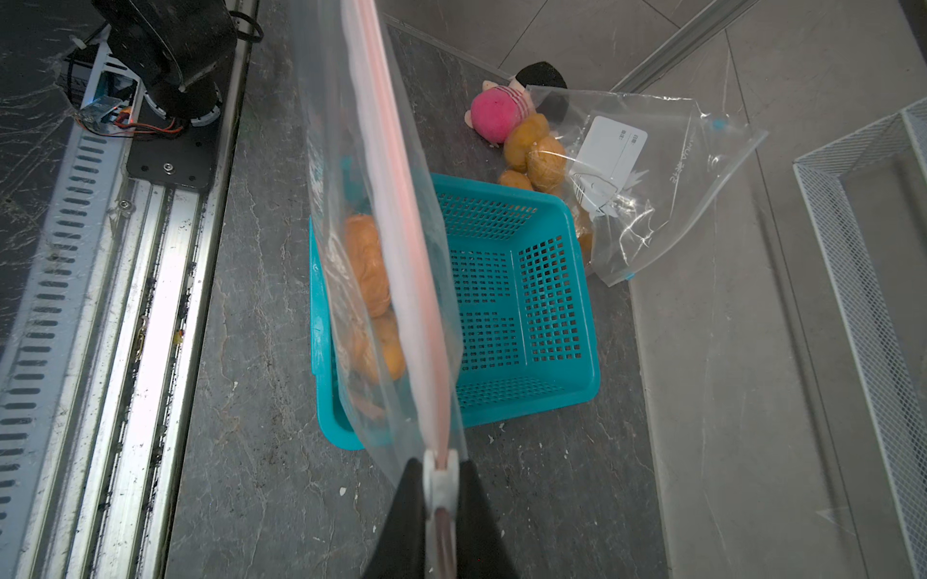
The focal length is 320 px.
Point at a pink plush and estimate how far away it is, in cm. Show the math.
Pixel: (500, 111)
Endpoints: (479, 94), (515, 127)
Span in the image = sqrt((515 - 479)^2 + (127 - 94)^2) = 49 px
Physical span: about 7.9 cm
Depth = focal length * physical span / span in the image = 320 * 7.9 / 49 = 51.6 cm
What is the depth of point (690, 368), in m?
0.576
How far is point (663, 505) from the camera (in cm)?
57.8
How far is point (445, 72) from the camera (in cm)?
56.0
